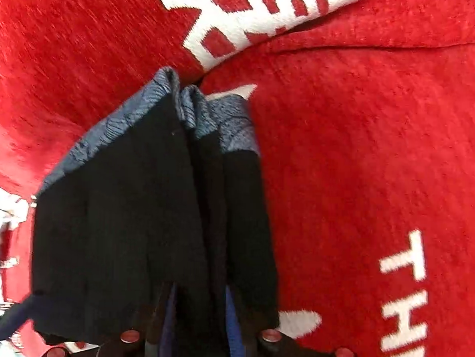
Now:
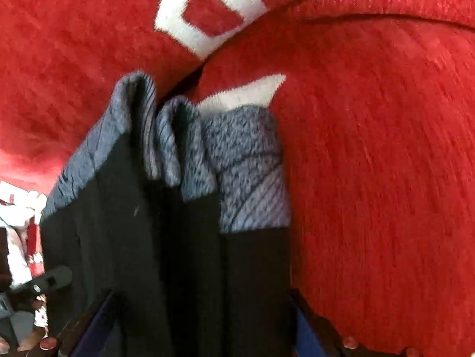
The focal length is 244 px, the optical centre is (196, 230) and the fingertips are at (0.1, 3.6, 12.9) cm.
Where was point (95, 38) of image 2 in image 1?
[141, 46]
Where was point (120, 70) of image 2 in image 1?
[153, 70]
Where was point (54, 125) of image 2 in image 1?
[83, 108]
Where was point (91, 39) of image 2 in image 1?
[138, 46]
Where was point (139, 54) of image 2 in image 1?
[168, 61]
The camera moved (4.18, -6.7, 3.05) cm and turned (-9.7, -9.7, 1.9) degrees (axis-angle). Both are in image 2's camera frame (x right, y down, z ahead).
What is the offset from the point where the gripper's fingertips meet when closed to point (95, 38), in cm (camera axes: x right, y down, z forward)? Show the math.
Match in image 1: (141, 46)
Lens distortion: too large to triangulate
Estimated depth: about 12.0 cm
Right of the camera: about -7.1 cm
Down from the camera: about -13.5 cm
From the fingertips = (right, down, depth) - fingertips = (-7.1, -13.5, 12.0) - (0.1, 3.6, 12.9) = (-7.2, -17.1, -0.9) cm
Between the fingers? no
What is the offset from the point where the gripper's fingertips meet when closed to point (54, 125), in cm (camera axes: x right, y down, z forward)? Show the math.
Match in image 1: (83, 108)
Lens distortion: noticeable, but triangulation still works here
Without the rotation = (83, 108) rotated by (9.7, 9.7, -1.9) degrees = (117, 65)
Disparity in x = 117 - 54 = 63 px
Pixels from centre = 117 - 196 = -79 px
Depth = (focal length * move right - pixels from centre * move ahead) / disparity = (244 * 4.18 - (-79) * 3.05) / 63 = (1019.92 - (-240.95)) / 63 = 1260.87 / 63 = 20.0 cm
Right of the camera: about -14.4 cm
Down from the camera: about -10.7 cm
From the fingertips = (right, down, depth) - fingertips = (-14.4, -10.7, 20.0) - (0.1, 3.6, 12.9) = (-14.5, -14.3, 7.1) cm
Between the fingers? no
